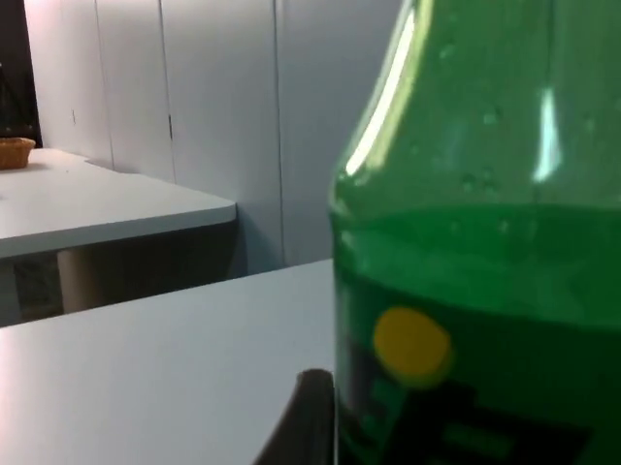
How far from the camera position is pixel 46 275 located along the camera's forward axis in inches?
90.31

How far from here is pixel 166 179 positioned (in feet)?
3.734

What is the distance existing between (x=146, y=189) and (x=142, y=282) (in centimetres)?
32.0

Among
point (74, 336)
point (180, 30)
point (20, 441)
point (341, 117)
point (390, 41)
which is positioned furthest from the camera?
point (180, 30)

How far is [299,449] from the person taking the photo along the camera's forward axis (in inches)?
3.20

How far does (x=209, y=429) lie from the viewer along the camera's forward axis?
318 millimetres

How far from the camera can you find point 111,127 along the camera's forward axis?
4.536 feet

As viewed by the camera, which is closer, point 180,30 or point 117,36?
point 180,30

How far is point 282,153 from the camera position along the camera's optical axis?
2.544 feet

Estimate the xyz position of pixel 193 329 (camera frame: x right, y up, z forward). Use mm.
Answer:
(-88, -61, 452)

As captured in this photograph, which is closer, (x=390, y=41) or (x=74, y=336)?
(x=74, y=336)

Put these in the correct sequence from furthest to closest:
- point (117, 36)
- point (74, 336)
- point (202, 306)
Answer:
point (117, 36) → point (202, 306) → point (74, 336)

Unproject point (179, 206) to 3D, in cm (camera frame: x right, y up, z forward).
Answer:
(-19.7, 6.5, 90.1)

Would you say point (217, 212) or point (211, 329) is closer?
point (211, 329)

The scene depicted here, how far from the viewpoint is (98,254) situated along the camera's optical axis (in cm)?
159.3

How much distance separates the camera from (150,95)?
114.1 centimetres

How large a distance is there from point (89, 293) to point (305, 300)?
1.391 m

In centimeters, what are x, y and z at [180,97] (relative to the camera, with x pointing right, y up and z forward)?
(-22.1, 26.3, 102.3)

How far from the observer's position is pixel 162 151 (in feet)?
3.742

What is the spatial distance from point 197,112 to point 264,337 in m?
0.634

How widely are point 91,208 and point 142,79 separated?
0.373 m

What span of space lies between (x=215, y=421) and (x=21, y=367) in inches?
6.21

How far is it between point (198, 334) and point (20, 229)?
461 millimetres
